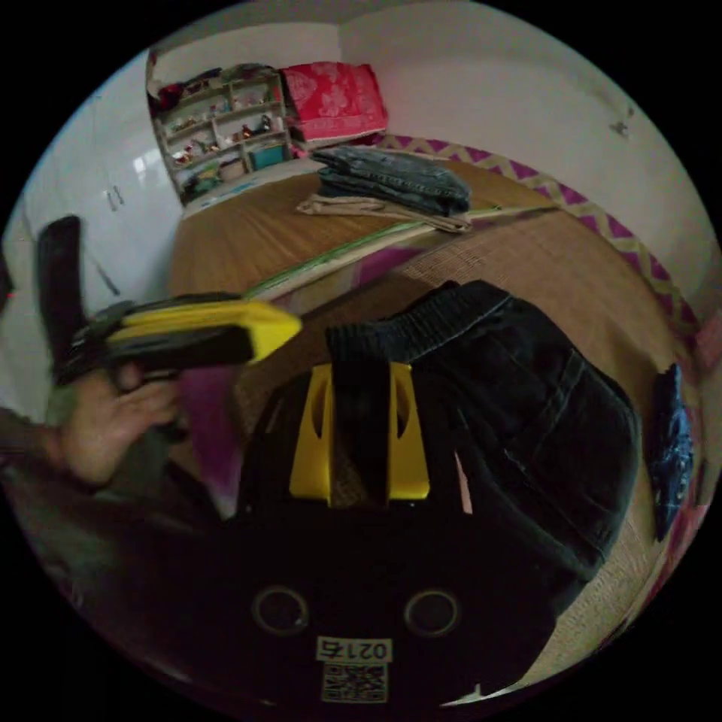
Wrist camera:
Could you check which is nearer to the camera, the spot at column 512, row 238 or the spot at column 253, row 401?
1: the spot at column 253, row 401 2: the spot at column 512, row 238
1: the spot at column 253, row 401
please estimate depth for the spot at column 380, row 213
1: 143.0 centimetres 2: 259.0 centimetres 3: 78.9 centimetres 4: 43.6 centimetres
4: 43.6 centimetres
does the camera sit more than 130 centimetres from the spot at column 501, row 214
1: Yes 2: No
2: No
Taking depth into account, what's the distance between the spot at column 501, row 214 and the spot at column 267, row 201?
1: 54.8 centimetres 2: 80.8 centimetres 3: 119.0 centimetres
2: 80.8 centimetres
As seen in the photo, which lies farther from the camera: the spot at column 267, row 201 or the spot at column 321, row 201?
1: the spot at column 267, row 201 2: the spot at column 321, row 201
1: the spot at column 267, row 201
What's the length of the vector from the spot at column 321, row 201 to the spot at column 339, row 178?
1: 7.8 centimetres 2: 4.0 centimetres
1: 7.8 centimetres
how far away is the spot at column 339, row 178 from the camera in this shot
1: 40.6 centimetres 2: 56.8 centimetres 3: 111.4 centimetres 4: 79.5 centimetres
1: 40.6 centimetres
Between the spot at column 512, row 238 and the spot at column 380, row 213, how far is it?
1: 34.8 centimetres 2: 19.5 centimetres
1: 34.8 centimetres
